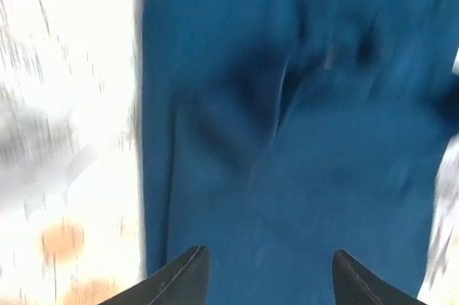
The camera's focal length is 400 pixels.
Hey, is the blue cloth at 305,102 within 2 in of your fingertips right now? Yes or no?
No

